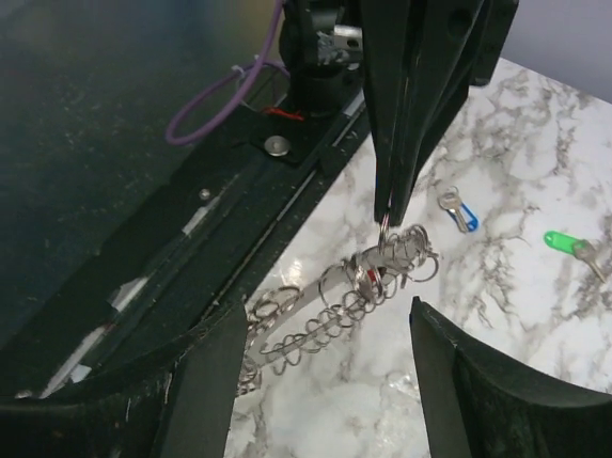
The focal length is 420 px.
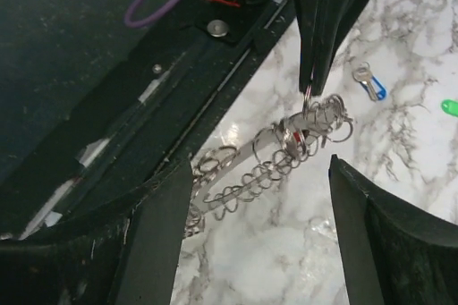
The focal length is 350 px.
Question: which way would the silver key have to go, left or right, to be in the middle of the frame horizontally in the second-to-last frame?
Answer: left

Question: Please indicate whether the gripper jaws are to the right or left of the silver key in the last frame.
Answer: left

